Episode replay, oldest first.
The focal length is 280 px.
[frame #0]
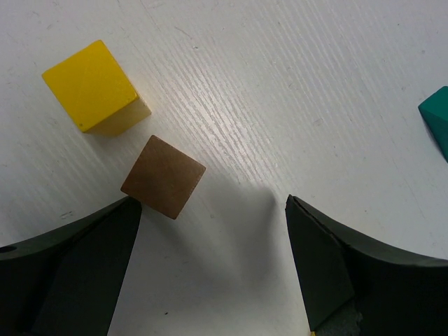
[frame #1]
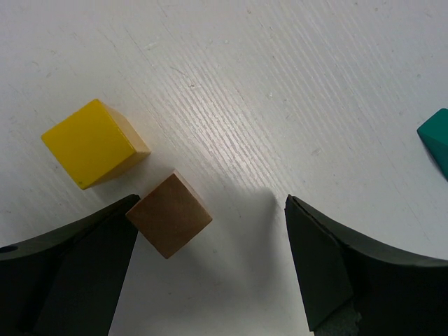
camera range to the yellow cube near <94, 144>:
99 mm.
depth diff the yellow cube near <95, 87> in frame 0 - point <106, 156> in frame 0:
-49 mm.
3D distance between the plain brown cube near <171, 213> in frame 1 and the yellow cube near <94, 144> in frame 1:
37 mm.
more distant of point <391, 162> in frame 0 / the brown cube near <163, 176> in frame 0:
Point <391, 162> in frame 0.
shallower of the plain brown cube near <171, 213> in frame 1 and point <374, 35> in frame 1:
The plain brown cube near <171, 213> in frame 1.
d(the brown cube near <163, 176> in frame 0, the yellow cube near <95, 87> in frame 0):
40 mm.
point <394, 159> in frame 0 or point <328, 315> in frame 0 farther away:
Point <394, 159> in frame 0.
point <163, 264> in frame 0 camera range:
156 mm.
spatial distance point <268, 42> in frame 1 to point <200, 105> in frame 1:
55 mm.
